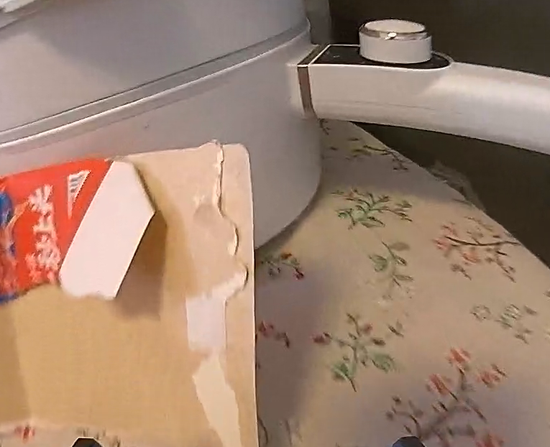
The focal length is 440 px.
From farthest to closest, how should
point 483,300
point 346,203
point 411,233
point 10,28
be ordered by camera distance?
1. point 346,203
2. point 411,233
3. point 483,300
4. point 10,28

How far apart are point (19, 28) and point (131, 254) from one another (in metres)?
0.100

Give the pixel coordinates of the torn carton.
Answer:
(74, 297)

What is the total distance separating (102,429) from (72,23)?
17.6 cm

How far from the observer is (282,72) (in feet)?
0.679

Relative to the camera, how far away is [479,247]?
0.239 m

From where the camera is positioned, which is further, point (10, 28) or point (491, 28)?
point (491, 28)

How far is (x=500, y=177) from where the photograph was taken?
0.414 meters

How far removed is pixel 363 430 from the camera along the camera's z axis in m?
0.163

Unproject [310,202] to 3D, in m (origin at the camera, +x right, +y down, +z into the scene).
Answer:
(0.024, -0.014, 0.293)

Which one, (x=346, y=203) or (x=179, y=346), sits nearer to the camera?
(x=179, y=346)

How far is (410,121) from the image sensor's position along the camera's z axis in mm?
203

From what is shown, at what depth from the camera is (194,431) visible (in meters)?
0.160

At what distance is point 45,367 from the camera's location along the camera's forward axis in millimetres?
180

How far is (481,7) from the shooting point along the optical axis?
35.4 centimetres

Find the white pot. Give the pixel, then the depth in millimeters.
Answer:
[139, 88], 168 millimeters

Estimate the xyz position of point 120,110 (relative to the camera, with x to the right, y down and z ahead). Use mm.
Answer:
(-61, -49, 170)

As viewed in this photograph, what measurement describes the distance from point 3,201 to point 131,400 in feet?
0.369

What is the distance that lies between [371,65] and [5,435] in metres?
0.258
